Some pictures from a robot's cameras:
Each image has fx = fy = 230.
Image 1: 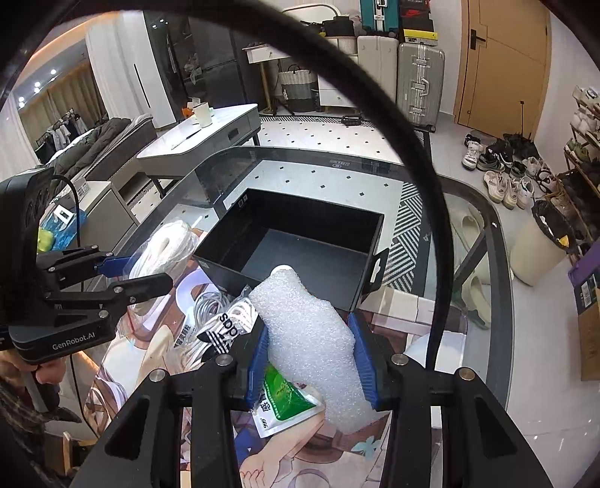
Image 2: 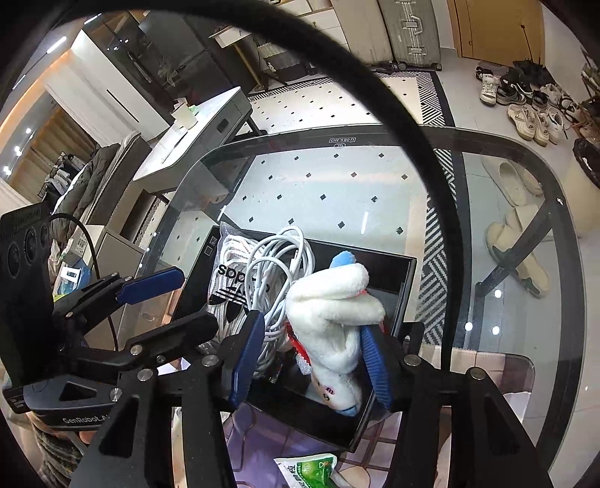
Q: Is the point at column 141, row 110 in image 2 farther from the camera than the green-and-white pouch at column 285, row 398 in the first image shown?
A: yes
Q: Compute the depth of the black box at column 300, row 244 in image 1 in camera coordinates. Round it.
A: ~31 cm
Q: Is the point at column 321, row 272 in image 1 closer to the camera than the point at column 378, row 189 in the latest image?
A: yes
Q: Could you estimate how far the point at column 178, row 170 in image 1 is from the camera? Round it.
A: ~92 cm
